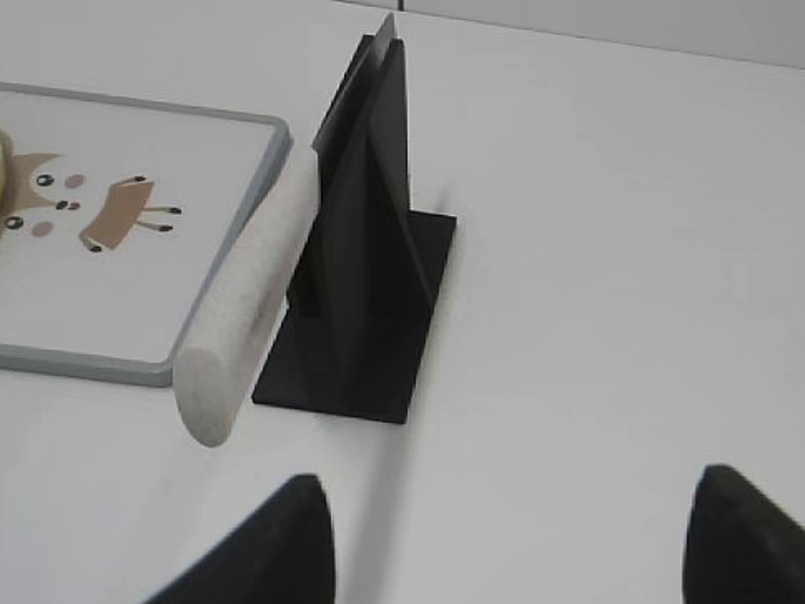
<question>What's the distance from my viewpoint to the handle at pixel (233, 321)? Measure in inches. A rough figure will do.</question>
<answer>10 in</answer>
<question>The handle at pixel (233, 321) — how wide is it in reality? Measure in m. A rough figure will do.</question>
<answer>0.02 m</answer>
